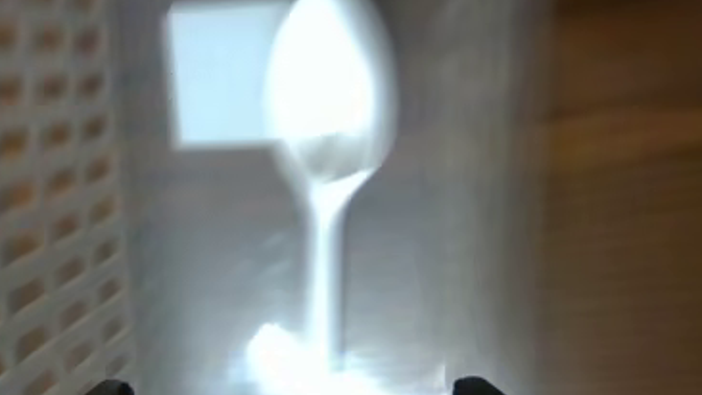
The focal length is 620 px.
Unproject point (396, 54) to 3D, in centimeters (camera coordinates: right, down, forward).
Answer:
(1.3, -4.4, 19.6)

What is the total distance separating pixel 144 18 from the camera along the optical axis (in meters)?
0.201

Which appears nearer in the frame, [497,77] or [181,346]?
[497,77]

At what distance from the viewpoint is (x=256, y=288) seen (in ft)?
0.706

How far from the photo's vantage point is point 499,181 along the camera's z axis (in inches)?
7.90

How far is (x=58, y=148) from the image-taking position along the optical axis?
17.7 centimetres

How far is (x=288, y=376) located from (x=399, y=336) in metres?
0.043

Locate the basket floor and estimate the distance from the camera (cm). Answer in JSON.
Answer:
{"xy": [215, 265], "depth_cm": 21.5}

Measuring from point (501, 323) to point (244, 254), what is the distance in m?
0.088

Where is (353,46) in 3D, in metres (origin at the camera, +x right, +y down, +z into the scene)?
(0.000, -0.047, 0.195)

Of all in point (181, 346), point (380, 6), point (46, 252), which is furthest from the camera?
point (181, 346)

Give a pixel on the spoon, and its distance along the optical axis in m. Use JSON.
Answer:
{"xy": [328, 112], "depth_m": 0.199}

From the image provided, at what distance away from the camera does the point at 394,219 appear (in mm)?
206

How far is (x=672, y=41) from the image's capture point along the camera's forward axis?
188 millimetres

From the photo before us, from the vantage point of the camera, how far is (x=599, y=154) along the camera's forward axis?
0.643 feet

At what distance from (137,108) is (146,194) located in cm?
3.0

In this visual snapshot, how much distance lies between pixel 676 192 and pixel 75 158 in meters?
0.183

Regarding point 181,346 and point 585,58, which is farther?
point 181,346

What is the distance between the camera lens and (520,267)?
0.205 meters
